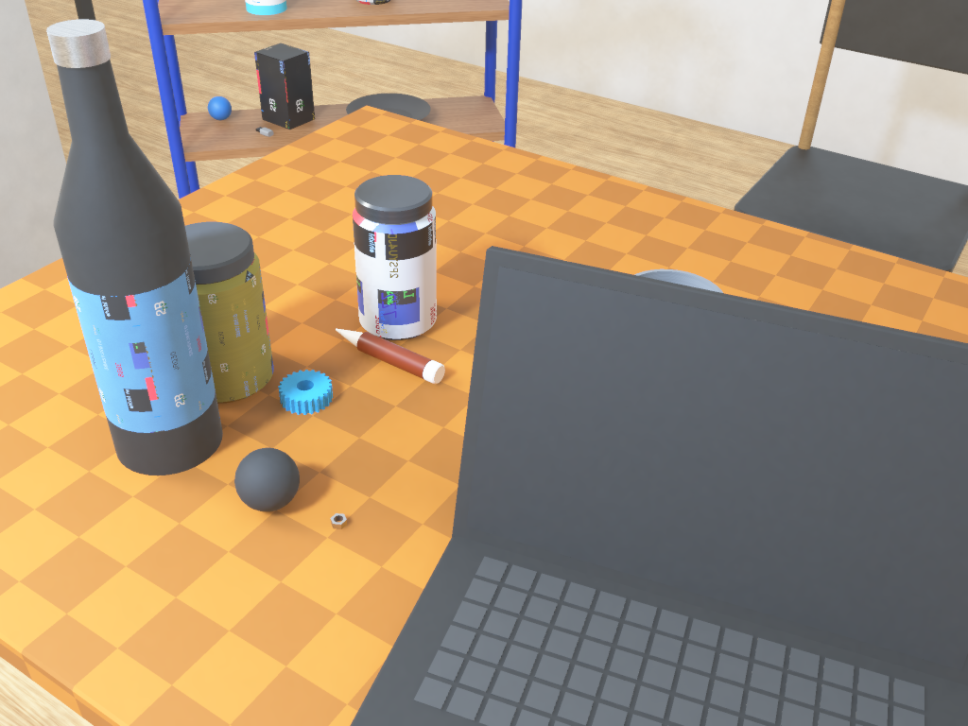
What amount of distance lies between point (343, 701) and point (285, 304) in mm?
412

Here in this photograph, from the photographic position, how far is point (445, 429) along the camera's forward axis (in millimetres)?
727

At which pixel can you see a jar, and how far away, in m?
(395, 256), 0.762 m

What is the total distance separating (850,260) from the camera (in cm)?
94.4

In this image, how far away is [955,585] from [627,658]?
0.601 ft

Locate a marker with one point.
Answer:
(395, 355)

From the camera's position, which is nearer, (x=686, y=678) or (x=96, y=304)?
(x=686, y=678)

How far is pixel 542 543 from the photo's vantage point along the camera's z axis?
604mm

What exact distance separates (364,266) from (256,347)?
0.112 metres

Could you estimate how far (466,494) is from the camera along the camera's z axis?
612 millimetres

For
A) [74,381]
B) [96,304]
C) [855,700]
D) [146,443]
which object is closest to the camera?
[855,700]

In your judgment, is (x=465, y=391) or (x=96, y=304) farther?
(x=465, y=391)

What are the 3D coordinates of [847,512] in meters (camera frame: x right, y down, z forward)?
(0.201, 0.083, 0.533)

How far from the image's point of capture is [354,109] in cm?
179.8

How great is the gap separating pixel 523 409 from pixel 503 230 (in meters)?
0.429

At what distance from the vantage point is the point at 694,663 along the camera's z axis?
0.549 meters

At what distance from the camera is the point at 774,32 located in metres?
3.237

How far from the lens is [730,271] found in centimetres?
92.1

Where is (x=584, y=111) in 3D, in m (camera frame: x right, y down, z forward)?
(0.375, -0.939, 3.595)
